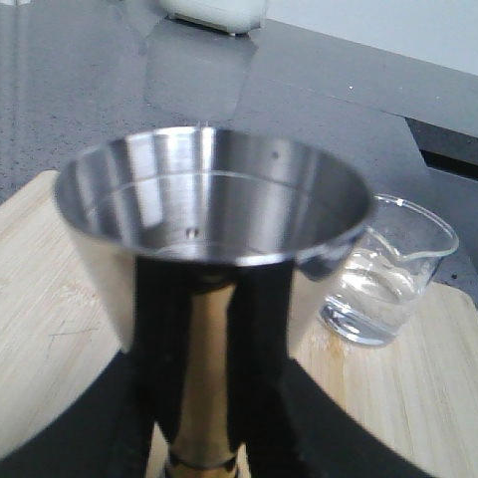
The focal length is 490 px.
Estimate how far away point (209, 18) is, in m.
0.91
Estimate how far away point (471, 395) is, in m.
0.23
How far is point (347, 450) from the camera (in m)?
0.07
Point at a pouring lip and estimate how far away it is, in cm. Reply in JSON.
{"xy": [299, 254], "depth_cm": 6.2}
